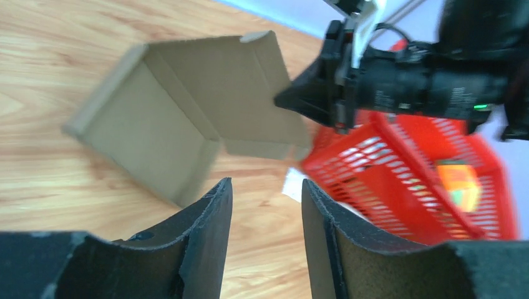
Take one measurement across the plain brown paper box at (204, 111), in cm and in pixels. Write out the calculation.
Physical size ≈ 23.3 cm
Edges: (93, 149), (290, 83)
Apparent size = √((290 - 93)² + (149 - 83)²) = 208 px
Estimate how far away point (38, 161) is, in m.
0.34
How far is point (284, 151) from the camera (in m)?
0.41
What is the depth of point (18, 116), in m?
0.35
